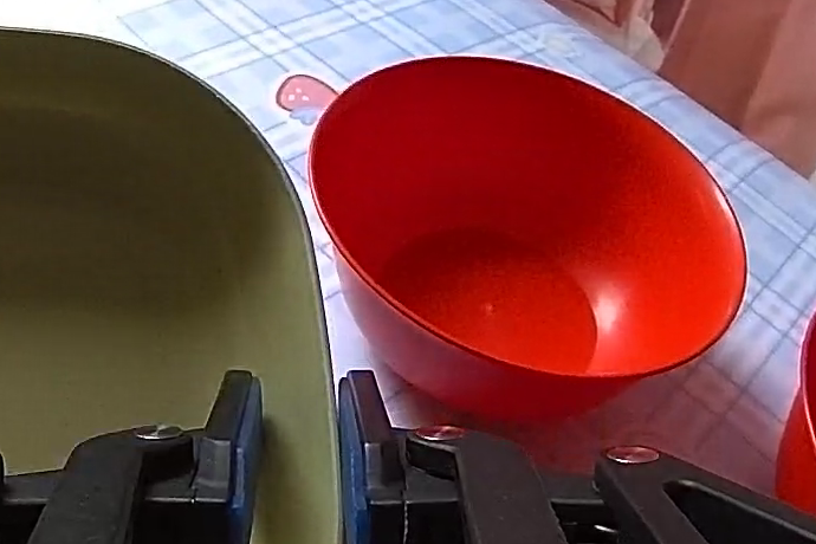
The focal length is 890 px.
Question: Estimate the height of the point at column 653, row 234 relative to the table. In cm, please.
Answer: around 3.2 centimeters

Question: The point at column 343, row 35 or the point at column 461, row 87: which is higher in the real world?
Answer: the point at column 461, row 87

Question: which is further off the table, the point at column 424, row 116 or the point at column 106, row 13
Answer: the point at column 424, row 116

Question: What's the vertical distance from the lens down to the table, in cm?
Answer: around 19.6 centimeters

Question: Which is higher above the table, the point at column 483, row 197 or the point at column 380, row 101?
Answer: the point at column 380, row 101

